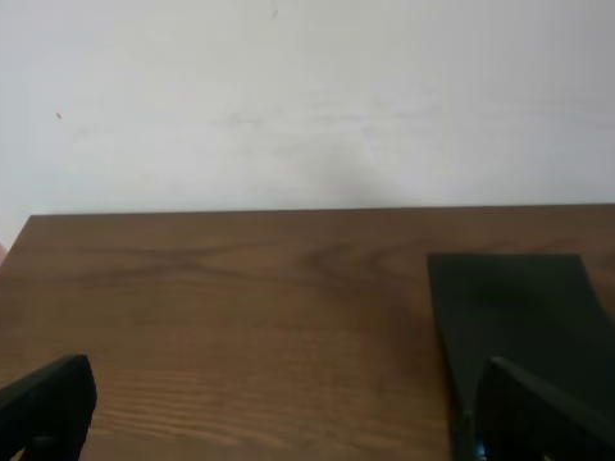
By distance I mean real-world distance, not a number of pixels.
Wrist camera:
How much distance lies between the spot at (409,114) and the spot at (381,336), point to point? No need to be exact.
About 30 cm.
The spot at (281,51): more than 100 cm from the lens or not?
Nope.
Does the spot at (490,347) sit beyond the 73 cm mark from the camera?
Nope.
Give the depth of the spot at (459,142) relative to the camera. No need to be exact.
About 60 cm.
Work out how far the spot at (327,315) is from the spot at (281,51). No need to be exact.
About 35 cm.
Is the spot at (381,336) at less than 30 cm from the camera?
Nope.
